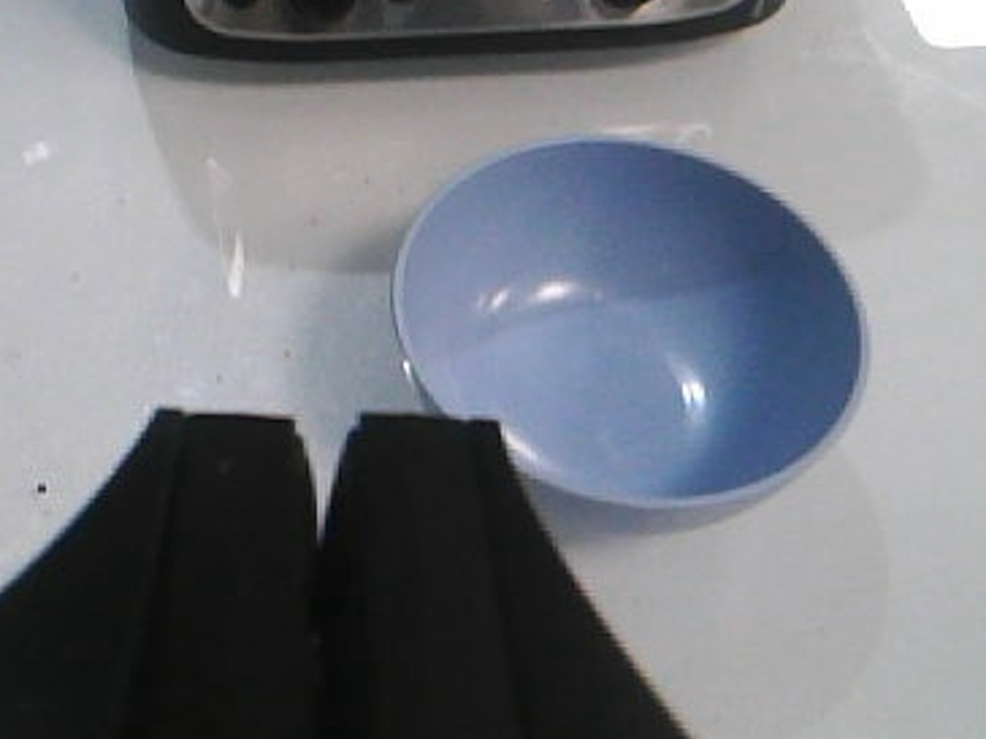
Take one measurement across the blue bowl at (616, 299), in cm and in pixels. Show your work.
True size ≈ 13.2 cm
Edges: (402, 247), (854, 398)
Apparent size = √((854 − 402)² + (398 − 247)²) = 477 px
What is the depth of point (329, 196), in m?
0.49
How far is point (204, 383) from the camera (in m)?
0.43
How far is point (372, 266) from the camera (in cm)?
46.4
